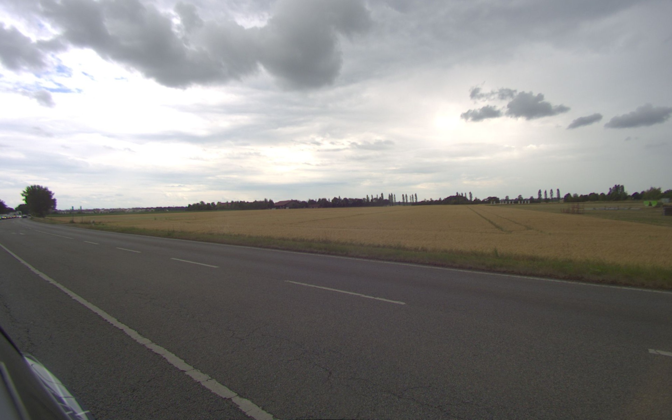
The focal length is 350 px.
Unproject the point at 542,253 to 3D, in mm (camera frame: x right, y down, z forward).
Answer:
(7295, 1489, 12033)

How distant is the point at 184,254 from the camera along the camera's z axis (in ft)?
42.4

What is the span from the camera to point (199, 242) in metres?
19.2

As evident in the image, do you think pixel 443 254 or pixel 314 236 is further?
pixel 314 236

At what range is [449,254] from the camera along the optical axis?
35.5 ft

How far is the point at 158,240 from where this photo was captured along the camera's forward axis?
20.8m

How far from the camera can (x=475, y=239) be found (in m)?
16.8

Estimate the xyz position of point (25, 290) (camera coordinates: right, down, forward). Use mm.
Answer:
(-6063, 1579, 6934)

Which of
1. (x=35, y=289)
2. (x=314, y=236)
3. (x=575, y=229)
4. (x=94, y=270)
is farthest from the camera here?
(x=575, y=229)

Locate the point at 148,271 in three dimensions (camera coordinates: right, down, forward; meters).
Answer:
(-4.77, 1.58, 9.14)

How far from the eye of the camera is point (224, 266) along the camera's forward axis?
394 inches

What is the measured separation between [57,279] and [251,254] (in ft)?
19.7

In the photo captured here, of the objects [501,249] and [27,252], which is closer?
[501,249]

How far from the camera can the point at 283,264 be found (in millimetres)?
10194

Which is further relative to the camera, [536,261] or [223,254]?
[223,254]

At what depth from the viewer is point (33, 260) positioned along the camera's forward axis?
11.9 m

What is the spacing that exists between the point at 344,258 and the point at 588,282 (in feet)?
21.1

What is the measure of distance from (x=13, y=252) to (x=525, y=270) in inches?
751

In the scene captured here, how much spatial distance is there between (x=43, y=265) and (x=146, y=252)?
385cm

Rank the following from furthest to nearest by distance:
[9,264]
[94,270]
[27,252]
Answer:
[27,252] → [9,264] → [94,270]

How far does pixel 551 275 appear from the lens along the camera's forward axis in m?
7.88

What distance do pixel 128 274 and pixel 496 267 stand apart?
30.4 ft

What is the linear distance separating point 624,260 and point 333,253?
9002 mm
